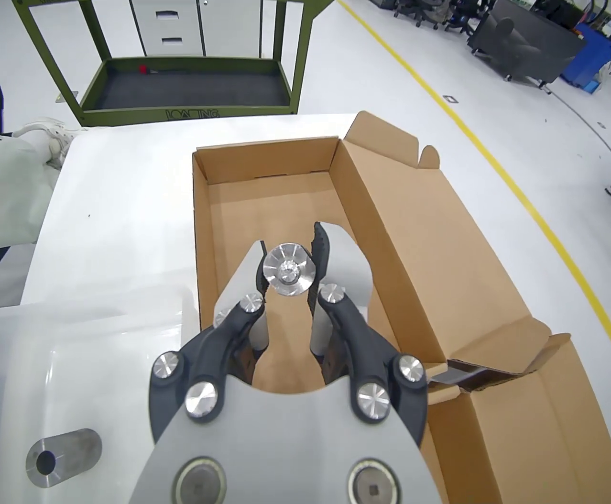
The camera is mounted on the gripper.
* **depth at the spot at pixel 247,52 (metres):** 1.37
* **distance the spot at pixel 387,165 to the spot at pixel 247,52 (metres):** 1.59
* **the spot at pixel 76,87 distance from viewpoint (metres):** 1.26
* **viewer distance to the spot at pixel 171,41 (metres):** 1.20
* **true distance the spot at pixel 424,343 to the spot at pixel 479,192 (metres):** 1.49
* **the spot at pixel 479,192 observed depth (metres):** 1.33
